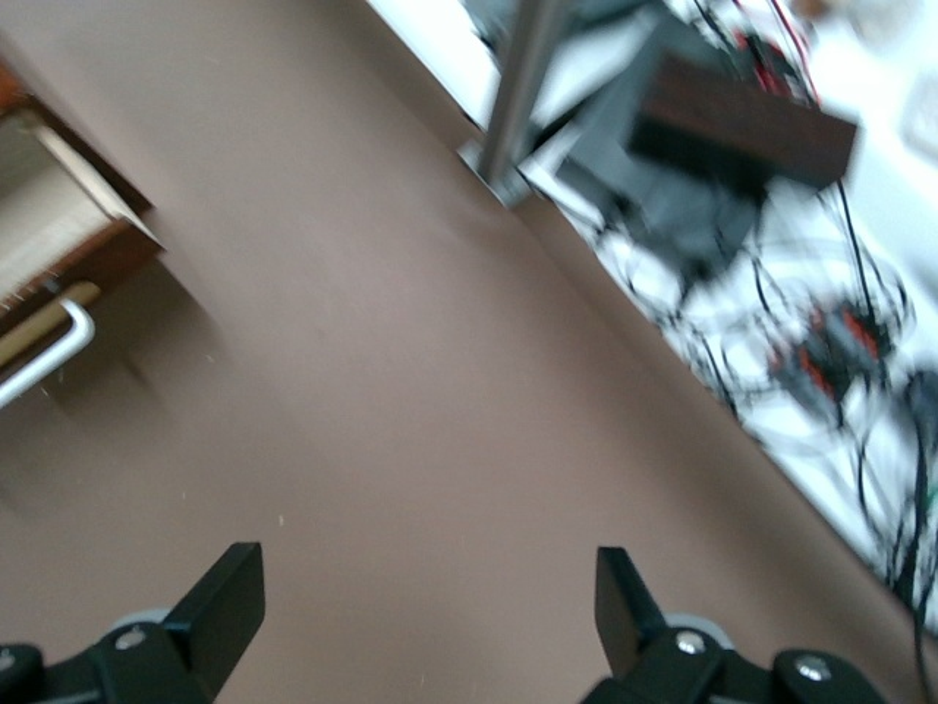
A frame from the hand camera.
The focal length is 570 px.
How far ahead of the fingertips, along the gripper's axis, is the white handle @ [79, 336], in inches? Still 11.7 inches.
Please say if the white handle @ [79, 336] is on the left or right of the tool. Left for the white handle @ [79, 336].
